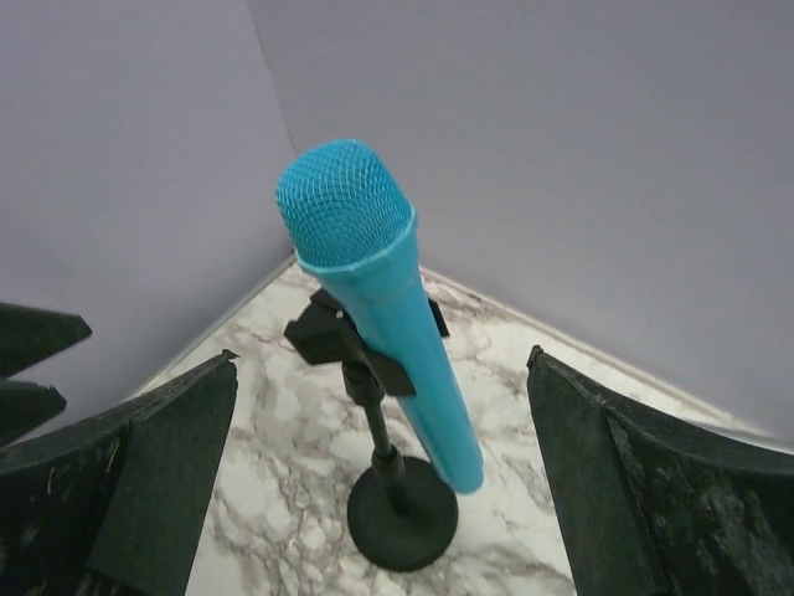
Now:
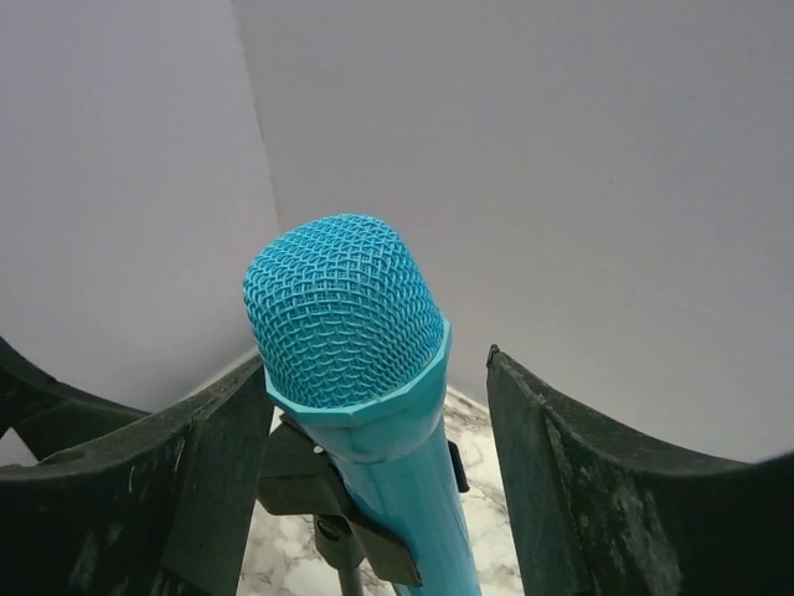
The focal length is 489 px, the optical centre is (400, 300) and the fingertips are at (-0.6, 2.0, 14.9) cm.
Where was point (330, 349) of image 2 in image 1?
[334, 229]
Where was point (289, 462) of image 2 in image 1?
[319, 325]
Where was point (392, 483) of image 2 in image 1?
[388, 321]
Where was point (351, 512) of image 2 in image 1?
[362, 351]
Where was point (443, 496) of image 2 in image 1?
[422, 334]
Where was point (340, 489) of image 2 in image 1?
[355, 336]
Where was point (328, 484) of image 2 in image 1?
[347, 337]
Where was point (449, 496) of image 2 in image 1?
[432, 333]
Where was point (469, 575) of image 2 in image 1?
[459, 396]
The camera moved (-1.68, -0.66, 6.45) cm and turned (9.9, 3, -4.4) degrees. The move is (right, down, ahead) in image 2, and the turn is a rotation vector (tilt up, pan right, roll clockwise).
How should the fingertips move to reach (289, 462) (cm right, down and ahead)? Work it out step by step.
In image 1: (319, 325)
Lens distortion: small
With the camera's turn undone = (319, 325) rotated by (-9.9, -3, 4.4) degrees = (285, 404)
Disparity in y = 404 - 462 = -58 px
Pixels from centre = 404 - 300 = 104 px
Depth = (focal length * move down - pixels from centre * move ahead) / disparity = (489 * (-0.66) - 104 * 6.45) / (-58) = (-322.74 - 670.8) / (-58) = -993.54 / (-58) = 17.1 cm
Right of the camera = (x - centre x) * depth / focal length = (289 - 400) * 17.1 / 489 = -3.9 cm
Down from the camera = (y - centre y) * depth / focal length = (462 - 300) * 17.1 / 489 = 5.7 cm
Offset = (right, down, depth) - fingertips = (-3.9, 5.7, 17.1) - (-0.6, 2.0, 14.9) = (-3.3, 3.7, 2.2) cm
Would the fingertips close on that exact spot? no
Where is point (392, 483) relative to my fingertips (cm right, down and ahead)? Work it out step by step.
In image 1: (388, 321)
Lens distortion: small
With the camera's turn undone = (388, 321) rotated by (-9.9, -3, 4.4) degrees = (357, 405)
Disparity in y = 405 - 483 = -78 px
Pixels from centre = 405 - 300 = 105 px
Depth = (focal length * move down - pixels from centre * move ahead) / disparity = (489 * (-0.66) - 105 * 6.45) / (-78) = (-322.74 - 677.25) / (-78) = -999.99 / (-78) = 12.8 cm
Right of the camera = (x - centre x) * depth / focal length = (392 - 400) * 12.8 / 489 = -0.2 cm
Down from the camera = (y - centre y) * depth / focal length = (483 - 300) * 12.8 / 489 = 4.8 cm
Offset = (right, down, depth) - fingertips = (-0.2, 4.8, 12.8) - (-0.6, 2.0, 14.9) = (0.4, 2.8, -2.1) cm
Would the fingertips close on that exact spot? maybe
